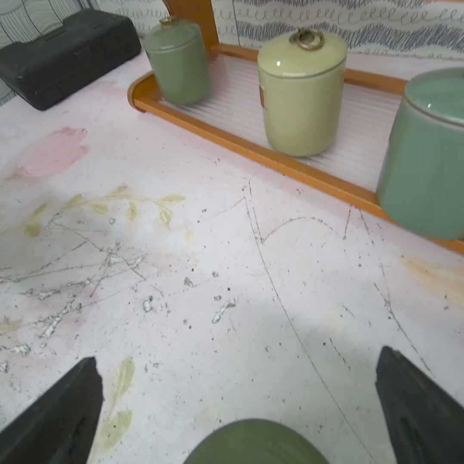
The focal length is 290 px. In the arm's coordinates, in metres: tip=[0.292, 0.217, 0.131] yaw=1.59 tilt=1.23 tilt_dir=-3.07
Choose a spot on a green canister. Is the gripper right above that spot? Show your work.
Green canister: at (257, 445)
Spot straight below the gripper: (267, 431)
Error right in the picture: about 0.002 m
Error up in the picture: about -0.014 m
Picture right, in the arm's axes = (cos(yaw), sin(yaw)) = (cos(1.59), sin(1.59)) = (-0.019, 1.000)
Picture up, in the arm's axes = (-sin(yaw), cos(yaw)) = (-1.000, -0.019)
Move = error right * picture right + error up * picture up = 0.002 * (-0.019, 1.000) + (-0.014) * (-1.000, -0.019) = (0.014, 0.002) m
Goal = tip + move = (0.292, 0.217) + (0.014, 0.002) = (0.306, 0.219) m
Distance to move = sqrt(0.014^2 + 0.002^2) = 0.014 m
Lined up (within 0.02 m)? 0.014 < 0.02, so yes
